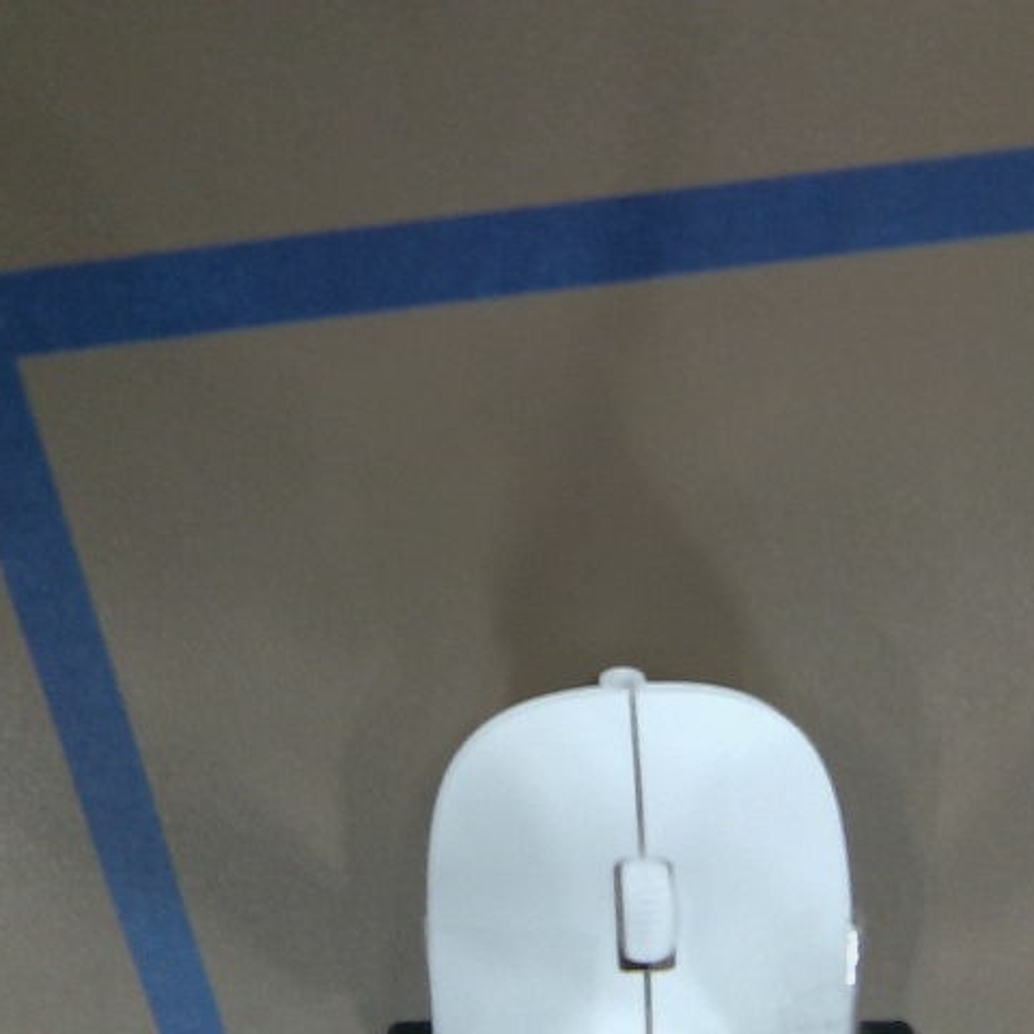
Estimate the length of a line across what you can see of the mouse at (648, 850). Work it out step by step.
Actual size ≈ 5.3 cm
Endpoints: (429, 850), (845, 850)
Size in the image = 845 − 429 = 416 px
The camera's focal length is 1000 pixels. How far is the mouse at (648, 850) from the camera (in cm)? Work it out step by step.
Distance from the camera = focal length × actual size ÷ size in the image = 1000 × 5.3 ÷ 416 = 12.7 cm
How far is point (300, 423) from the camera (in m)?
0.126
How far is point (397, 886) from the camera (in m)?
0.151
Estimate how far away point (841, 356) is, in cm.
12.9
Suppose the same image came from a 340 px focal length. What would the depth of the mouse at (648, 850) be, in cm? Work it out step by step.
Distance from the camera = focal length × actual size ÷ size in the image = 340 × 5.3 ÷ 416 = 4.3 cm
